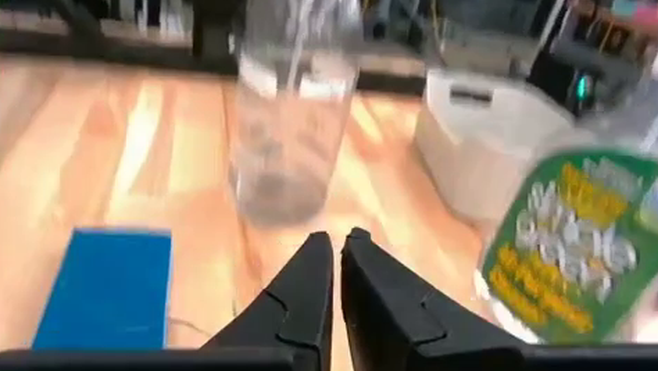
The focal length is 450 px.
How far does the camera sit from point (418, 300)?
7.1 cm

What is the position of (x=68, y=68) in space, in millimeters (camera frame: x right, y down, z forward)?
(-314, -141, 523)

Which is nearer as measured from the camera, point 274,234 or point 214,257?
point 214,257

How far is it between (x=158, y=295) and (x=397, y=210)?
23.1 cm

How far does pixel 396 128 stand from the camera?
1.895 feet

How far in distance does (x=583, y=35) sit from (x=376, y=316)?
13.080ft

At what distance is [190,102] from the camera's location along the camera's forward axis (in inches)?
20.39

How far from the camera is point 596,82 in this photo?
10.180ft

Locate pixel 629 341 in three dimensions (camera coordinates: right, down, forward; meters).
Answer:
(0.176, 0.091, 0.274)

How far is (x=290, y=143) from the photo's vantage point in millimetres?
307

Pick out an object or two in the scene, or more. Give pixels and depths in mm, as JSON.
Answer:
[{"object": "bottle", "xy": [293, 99], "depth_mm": 296}]

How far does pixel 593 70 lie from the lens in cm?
306.6

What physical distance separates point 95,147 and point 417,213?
298mm

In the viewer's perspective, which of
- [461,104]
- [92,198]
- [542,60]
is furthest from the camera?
[542,60]

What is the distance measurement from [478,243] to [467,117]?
205mm

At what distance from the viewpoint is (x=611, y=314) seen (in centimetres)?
27.0

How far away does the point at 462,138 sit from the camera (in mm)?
412

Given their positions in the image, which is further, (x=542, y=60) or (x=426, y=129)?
(x=542, y=60)
